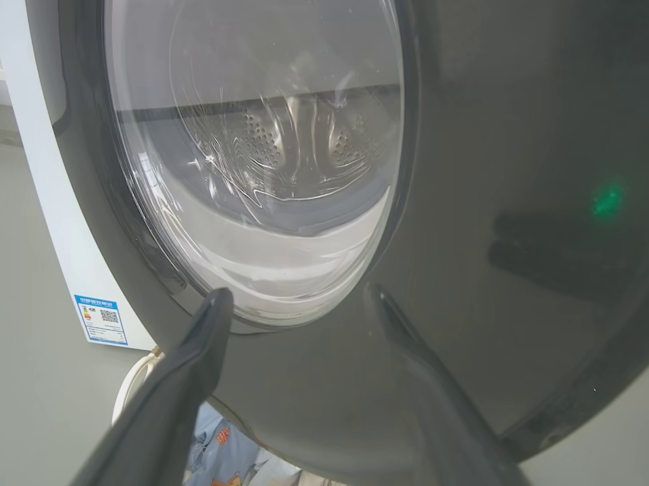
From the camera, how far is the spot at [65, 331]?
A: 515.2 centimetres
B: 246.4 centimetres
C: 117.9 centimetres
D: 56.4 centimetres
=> D
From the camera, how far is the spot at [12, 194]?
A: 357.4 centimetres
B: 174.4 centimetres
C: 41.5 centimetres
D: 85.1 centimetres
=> D
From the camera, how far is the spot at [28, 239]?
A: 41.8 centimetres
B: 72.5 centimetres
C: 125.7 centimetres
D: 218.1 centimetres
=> B
